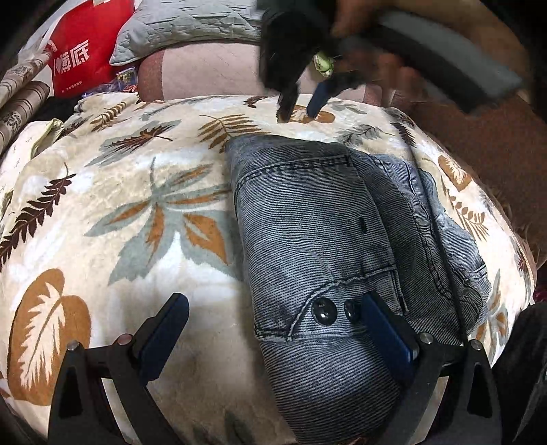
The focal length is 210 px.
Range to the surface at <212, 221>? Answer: Around 16.2 cm.
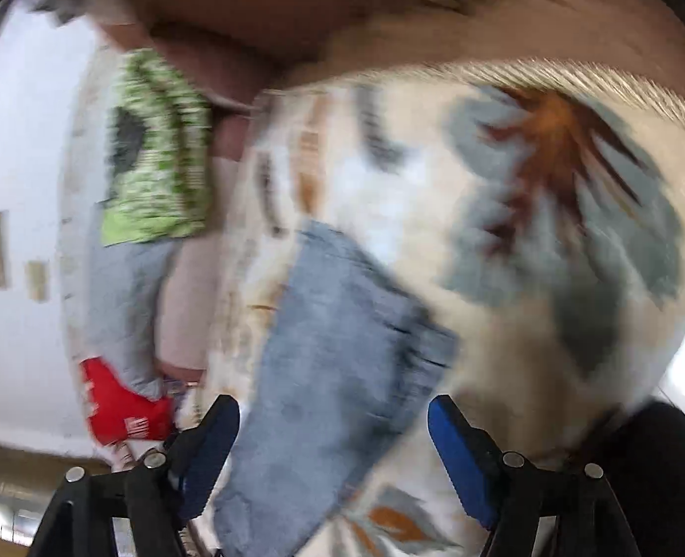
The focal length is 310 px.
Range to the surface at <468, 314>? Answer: Around 14.0 cm.
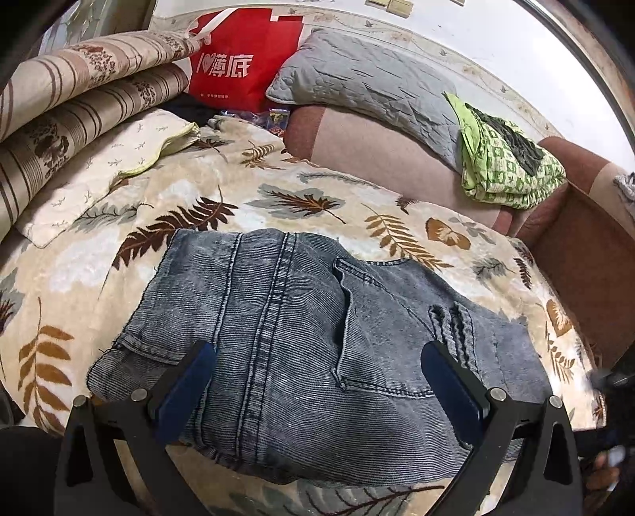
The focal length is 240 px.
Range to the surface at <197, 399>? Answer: Around 8.0 cm.
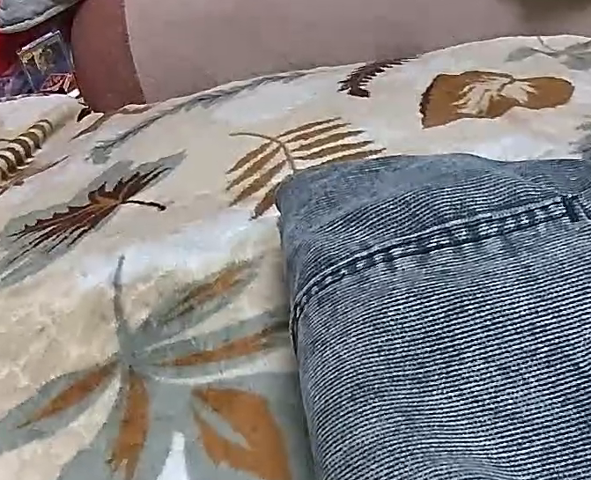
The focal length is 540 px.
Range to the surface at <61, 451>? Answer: Around 17.2 cm.
